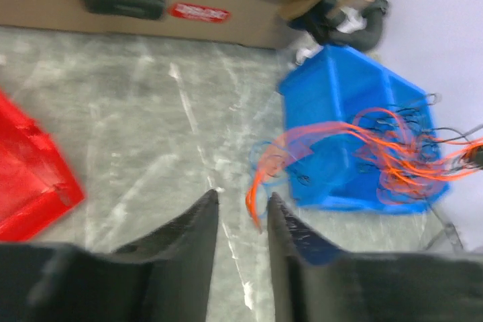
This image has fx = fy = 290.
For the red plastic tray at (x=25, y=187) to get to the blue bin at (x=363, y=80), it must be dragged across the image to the right.
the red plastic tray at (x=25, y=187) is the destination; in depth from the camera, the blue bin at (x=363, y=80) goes closer
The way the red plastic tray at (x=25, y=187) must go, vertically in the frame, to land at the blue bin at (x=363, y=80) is up.
